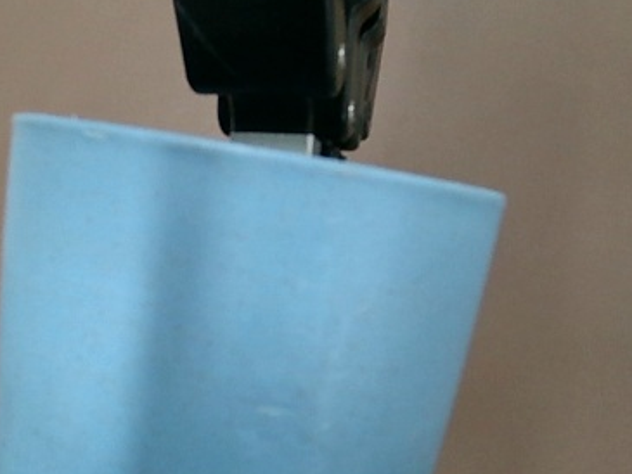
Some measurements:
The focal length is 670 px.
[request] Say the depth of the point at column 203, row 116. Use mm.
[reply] The camera is 633 millimetres from the point at column 203, row 116.
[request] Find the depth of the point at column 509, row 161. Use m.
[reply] I'd say 0.640 metres.
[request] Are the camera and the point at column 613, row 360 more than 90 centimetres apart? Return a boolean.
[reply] False
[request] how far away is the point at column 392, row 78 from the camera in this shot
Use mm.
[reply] Somewhere near 660 millimetres.
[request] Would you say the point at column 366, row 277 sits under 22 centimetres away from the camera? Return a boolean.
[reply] True
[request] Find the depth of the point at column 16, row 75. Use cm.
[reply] Around 63.4 centimetres.
